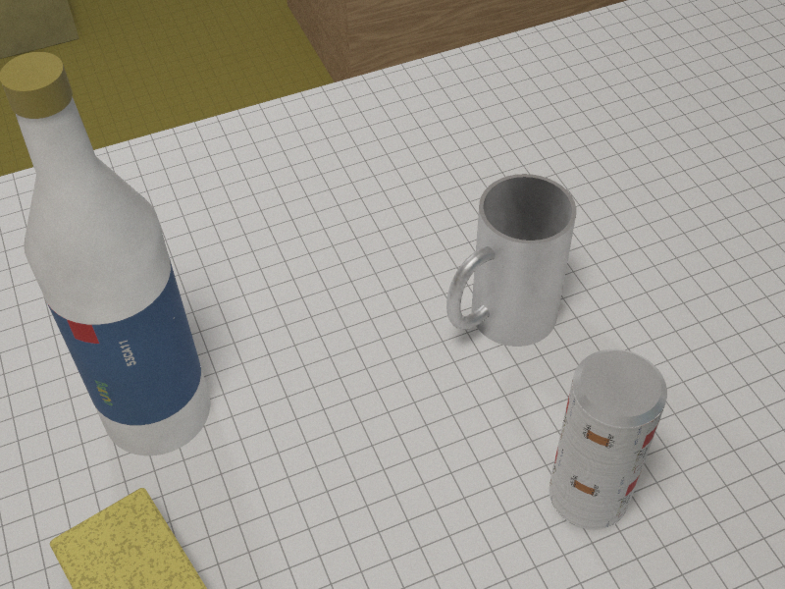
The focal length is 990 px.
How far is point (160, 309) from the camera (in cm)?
58.8
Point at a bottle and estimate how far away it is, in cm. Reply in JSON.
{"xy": [105, 272], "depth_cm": 54.0}
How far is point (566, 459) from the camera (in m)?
0.600
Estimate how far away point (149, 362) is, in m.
0.608
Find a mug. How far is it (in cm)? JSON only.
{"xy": [516, 266], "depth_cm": 66.9}
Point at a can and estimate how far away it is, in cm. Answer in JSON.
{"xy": [605, 437], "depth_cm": 55.4}
